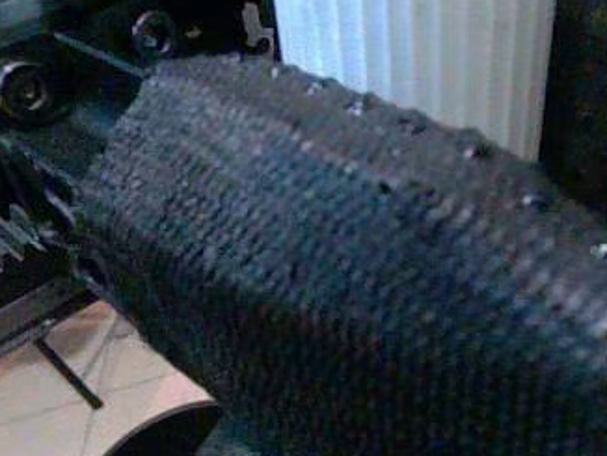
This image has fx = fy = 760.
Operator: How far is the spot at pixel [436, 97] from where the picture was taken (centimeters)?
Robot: 6.6
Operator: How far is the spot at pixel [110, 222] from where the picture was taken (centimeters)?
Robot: 6.3
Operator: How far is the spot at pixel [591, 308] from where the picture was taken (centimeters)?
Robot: 6.2
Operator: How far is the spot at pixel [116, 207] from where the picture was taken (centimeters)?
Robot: 6.2
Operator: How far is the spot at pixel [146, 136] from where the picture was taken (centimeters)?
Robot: 6.3
